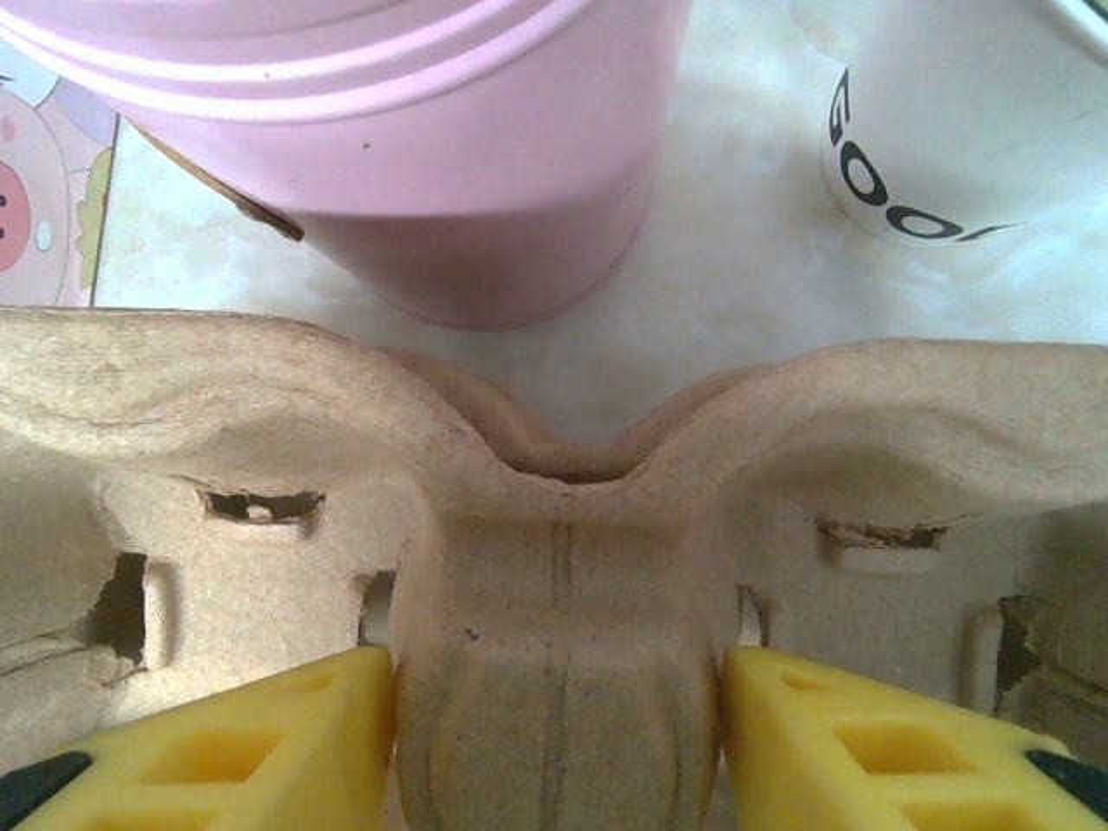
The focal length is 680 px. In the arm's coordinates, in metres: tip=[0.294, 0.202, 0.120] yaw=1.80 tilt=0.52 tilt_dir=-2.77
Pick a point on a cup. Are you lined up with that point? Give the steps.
Cup: pixel (966, 122)
Going straight down, the gripper lands at: (558, 680)
Offset right in the picture ≈ 0.079 m
Offset up in the picture ≈ 0.099 m
Picture right, in the arm's axes = (cos(yaw), sin(yaw)) = (cos(1.80), sin(1.80)) = (-0.227, 0.974)
Picture up, in the arm's axes = (-sin(yaw), cos(yaw)) = (-0.974, -0.227)
Move = offset right * picture right + offset up * picture up = 0.079 * (-0.227, 0.974) + 0.099 * (-0.974, -0.227) = (-0.114, 0.054) m
Target = tip + move = (0.294, 0.202) + (-0.114, 0.054) = (0.180, 0.256) m
Distance to move = sqrt((-0.114)^2 + 0.054^2) = 0.126 m
Lined up (within 0.02 m)? 0.126 >= 0.02, so no
